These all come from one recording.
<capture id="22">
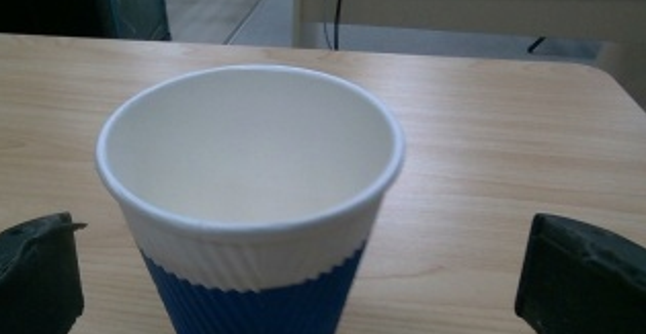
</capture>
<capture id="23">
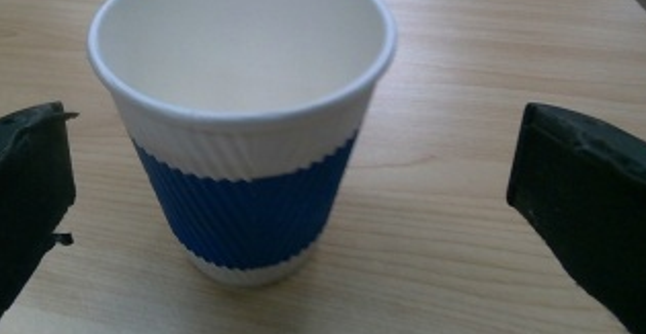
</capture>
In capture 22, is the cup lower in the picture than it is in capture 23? yes
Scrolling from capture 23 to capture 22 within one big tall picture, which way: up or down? up
